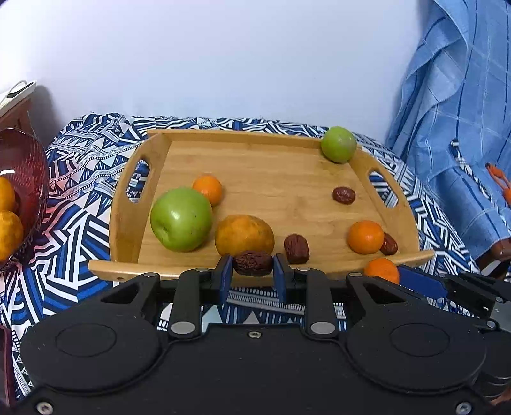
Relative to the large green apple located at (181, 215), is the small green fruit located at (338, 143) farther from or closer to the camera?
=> Farther.
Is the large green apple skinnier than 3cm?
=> Nope.
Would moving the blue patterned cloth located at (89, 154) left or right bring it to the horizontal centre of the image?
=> Right.
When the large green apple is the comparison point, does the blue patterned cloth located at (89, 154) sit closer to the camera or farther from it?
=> Farther.
